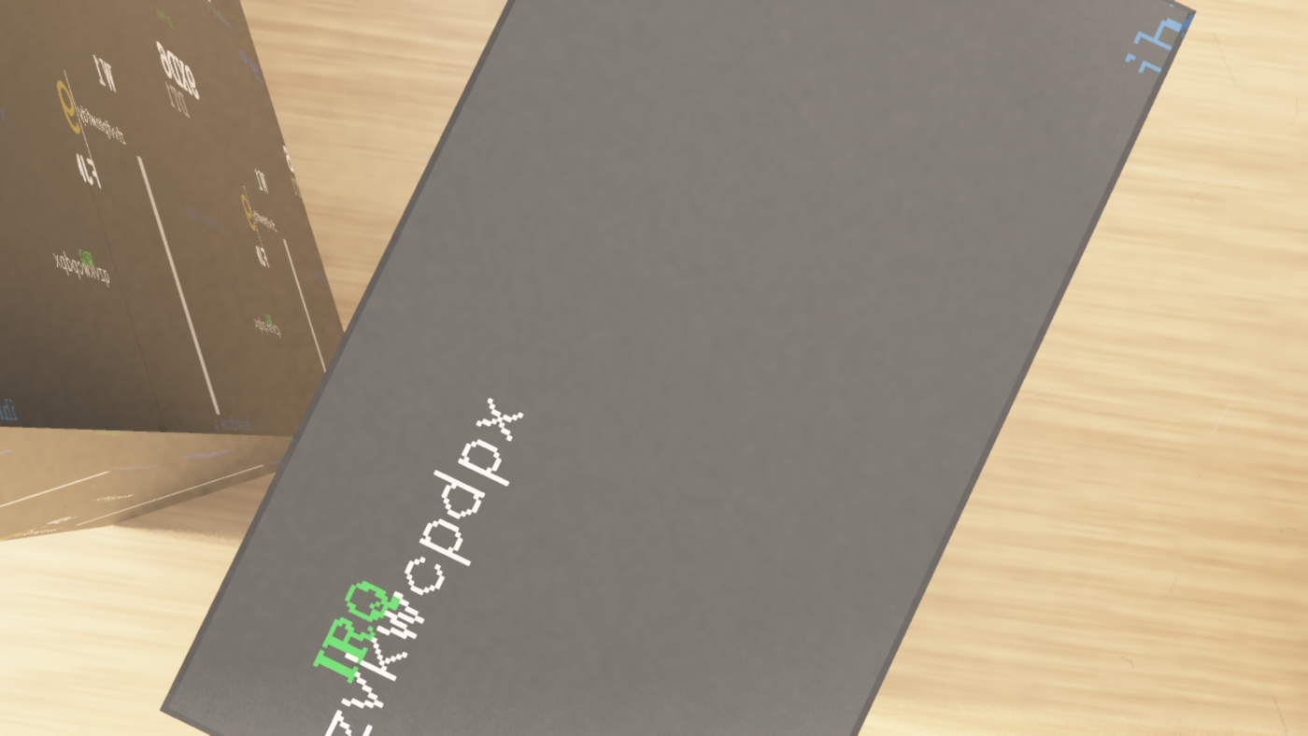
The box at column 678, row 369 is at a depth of 13.8 centimetres.
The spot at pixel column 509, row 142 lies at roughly 13.9 centimetres from the camera.
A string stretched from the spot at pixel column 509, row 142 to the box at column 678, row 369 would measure 2.5 centimetres.
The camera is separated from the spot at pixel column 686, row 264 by 13.9 centimetres.
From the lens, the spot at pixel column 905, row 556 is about 13.7 centimetres away.
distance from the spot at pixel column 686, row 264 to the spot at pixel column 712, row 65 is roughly 1.8 centimetres
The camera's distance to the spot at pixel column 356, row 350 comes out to 13.8 centimetres.
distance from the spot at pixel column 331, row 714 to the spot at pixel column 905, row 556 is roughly 5.2 centimetres
